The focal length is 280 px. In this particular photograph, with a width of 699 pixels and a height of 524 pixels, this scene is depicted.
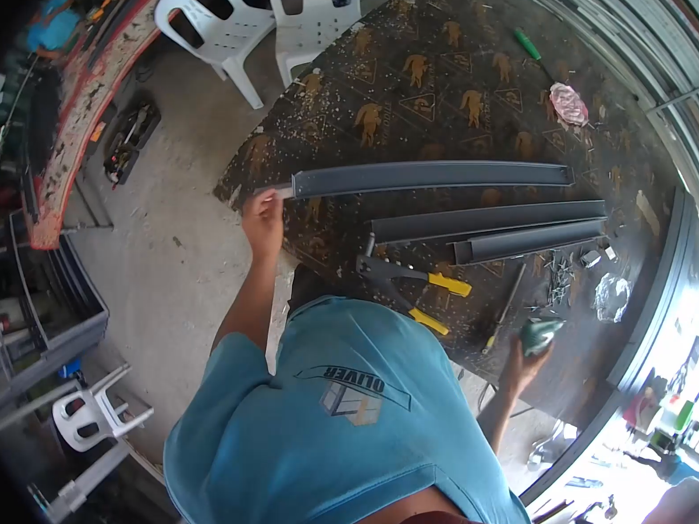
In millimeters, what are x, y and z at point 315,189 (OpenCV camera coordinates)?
(-70, -146, 541)

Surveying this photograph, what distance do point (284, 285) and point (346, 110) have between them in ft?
3.106

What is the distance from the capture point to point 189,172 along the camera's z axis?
135.3 cm

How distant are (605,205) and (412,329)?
2.226 feet

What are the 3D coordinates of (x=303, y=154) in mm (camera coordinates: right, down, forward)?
(-102, -228, 548)

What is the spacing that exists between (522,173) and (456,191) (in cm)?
17.8

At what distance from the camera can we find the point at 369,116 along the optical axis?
0.538 meters

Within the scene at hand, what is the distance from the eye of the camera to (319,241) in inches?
21.89

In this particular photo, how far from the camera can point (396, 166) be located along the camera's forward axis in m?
0.537

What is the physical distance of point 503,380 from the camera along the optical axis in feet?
1.373

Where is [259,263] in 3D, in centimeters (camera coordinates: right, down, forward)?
(-15.0, 0.3, 43.9)

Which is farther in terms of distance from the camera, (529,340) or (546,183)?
(546,183)

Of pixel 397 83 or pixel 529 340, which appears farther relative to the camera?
pixel 397 83

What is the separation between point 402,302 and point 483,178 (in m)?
0.326

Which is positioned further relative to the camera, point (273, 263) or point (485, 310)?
point (485, 310)

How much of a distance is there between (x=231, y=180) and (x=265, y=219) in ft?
0.695

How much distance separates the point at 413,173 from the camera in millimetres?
537

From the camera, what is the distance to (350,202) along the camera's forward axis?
1.820ft

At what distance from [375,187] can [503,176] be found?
29.6cm

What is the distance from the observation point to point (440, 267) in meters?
0.550

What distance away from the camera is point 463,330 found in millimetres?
559
